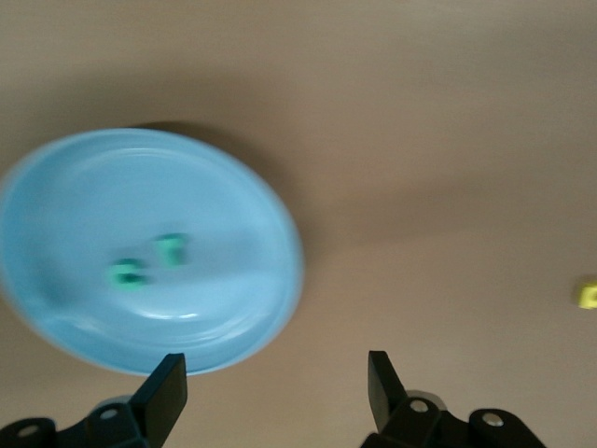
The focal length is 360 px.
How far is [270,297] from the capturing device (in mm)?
279

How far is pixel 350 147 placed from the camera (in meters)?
0.245

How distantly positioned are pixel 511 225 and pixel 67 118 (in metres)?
0.324

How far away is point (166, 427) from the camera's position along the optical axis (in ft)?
0.428

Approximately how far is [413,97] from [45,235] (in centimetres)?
26.5

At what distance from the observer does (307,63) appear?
21.9 cm

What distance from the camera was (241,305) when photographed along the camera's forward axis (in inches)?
11.39

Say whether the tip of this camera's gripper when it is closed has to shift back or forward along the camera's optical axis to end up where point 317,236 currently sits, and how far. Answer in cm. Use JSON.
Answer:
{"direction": "forward", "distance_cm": 10.9}

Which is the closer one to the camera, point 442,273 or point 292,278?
point 292,278

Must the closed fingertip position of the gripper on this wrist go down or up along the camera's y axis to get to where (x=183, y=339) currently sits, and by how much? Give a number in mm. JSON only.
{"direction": "down", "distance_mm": 30}

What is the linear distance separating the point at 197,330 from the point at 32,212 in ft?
0.477

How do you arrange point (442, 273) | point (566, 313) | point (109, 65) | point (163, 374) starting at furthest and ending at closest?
1. point (566, 313)
2. point (442, 273)
3. point (109, 65)
4. point (163, 374)

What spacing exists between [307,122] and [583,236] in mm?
248

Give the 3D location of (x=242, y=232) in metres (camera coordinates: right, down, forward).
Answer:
(-0.042, 0.003, 0.262)

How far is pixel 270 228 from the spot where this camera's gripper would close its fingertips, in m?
0.112

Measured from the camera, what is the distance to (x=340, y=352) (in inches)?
13.03

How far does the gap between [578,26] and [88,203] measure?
0.334 meters

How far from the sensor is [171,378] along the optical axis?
136 mm

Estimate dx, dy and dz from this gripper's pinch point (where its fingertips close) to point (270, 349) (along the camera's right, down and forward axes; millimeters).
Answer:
(-17, 46, 158)

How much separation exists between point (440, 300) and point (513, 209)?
0.311 feet

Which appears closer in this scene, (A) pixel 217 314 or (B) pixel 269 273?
(B) pixel 269 273

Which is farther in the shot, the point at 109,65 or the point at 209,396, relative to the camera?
the point at 209,396

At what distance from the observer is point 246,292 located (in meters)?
0.284

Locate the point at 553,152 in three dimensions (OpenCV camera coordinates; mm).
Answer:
(182, -55, 259)

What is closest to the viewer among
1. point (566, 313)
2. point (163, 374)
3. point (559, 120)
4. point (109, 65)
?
point (163, 374)

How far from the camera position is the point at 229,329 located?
29.5 centimetres

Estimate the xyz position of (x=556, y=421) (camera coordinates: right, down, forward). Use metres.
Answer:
(0.293, 0.222, 0.412)
